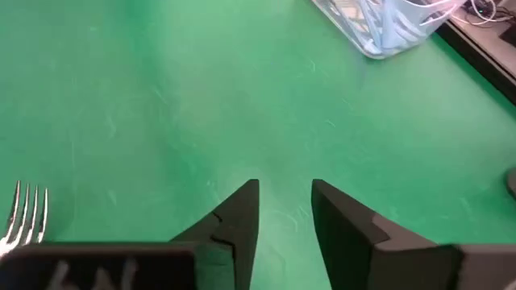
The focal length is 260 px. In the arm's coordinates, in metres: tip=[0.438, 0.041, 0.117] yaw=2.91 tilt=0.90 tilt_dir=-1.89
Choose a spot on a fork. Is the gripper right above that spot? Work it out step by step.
Fork: at (14, 238)
Going straight down, the gripper lands at: (257, 243)
Gap right in the image ≈ -0.172 m
Gap up in the image ≈ -0.004 m
Image right, in the arm's axes = (cos(yaw), sin(yaw)) = (cos(2.91), sin(2.91)) = (-0.973, 0.230)
Image up, in the arm's axes = (-sin(yaw), cos(yaw)) = (-0.230, -0.973)
Move = gap right · image right + gap up · image up = -0.172 · (-0.973, 0.230) + (-0.004) · (-0.230, -0.973) = (0.168, -0.036) m
Goal = tip + move = (0.438, 0.041) + (0.168, -0.036) = (0.606, 0.005) m
Distance to move = √(0.168² + (-0.036)²) = 0.172 m
Lined up (within 0.02 m)? 0.172 ≥ 0.02, so no
